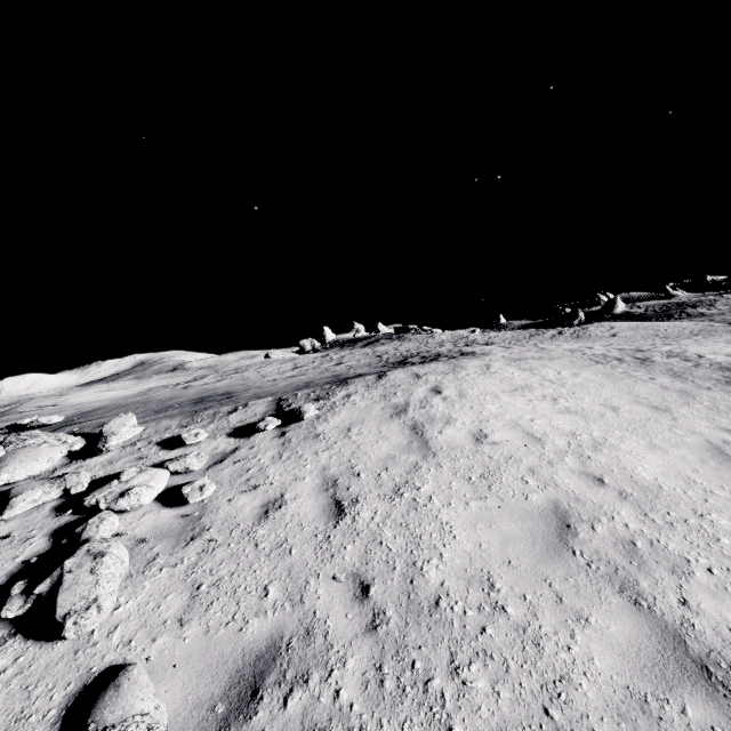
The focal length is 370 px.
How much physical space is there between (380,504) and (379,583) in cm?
135

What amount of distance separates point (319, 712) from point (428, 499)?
293 cm

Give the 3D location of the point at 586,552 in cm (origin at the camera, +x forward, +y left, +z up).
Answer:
(448, -271, -229)

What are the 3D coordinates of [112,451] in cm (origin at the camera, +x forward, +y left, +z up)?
(762, 527, -180)

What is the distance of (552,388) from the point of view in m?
10.4

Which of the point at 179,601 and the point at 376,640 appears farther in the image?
the point at 179,601

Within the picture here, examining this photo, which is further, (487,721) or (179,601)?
(179,601)

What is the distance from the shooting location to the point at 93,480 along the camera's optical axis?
6.68 m

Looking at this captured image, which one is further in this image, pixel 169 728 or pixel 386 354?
pixel 386 354

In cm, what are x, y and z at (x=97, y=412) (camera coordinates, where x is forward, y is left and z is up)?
(1355, 993, -176)

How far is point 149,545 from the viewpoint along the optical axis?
510cm

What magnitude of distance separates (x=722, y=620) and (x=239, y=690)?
4692 mm

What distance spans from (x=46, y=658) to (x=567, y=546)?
5.88m

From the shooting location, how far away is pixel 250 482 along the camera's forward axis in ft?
20.7

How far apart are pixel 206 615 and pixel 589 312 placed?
7994cm

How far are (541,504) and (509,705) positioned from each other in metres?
2.79

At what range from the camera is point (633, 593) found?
12.9ft

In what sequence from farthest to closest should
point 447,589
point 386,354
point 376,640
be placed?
point 386,354 > point 447,589 > point 376,640

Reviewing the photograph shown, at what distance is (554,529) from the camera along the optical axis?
4859mm

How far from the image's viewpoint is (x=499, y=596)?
3.97 m

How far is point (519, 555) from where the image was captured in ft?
14.7

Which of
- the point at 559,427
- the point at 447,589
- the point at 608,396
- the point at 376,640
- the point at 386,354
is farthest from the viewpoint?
the point at 386,354

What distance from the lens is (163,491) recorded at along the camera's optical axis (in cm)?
626
